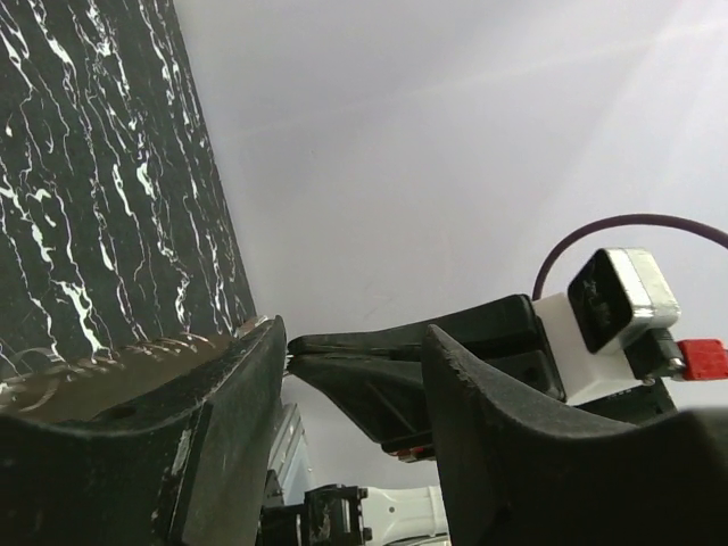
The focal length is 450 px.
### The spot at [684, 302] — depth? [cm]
I'd say 75 centimeters.

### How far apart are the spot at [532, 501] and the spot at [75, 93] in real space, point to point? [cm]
About 49 centimeters.

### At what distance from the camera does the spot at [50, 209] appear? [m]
Depth: 0.34 meters.

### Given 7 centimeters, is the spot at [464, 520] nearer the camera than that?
No

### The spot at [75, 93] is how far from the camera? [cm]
Approximately 40 centimeters.

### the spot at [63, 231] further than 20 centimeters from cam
Yes

